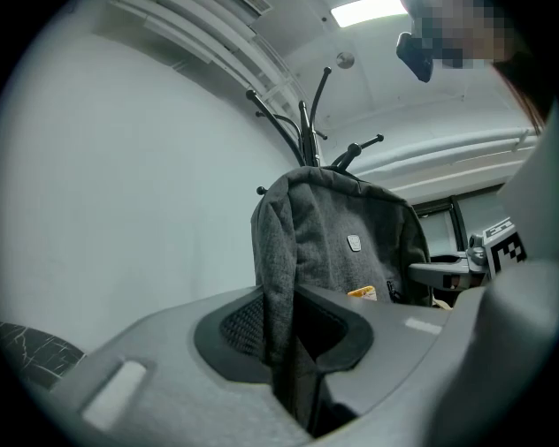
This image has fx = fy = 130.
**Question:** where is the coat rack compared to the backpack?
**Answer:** the black coat rack is behind the backpack, with its hooks sticking up above it.

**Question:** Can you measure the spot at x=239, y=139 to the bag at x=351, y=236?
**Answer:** Roughly 132.1 cm

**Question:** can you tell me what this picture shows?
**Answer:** a fisheye view from a gripper reaching up to a dark grey backpack by a black coat rack, in a room with pale walls and a ceiling light, with a partly blurred-out person at the top right.

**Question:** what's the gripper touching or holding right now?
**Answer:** a grey backpack's fabric or strap

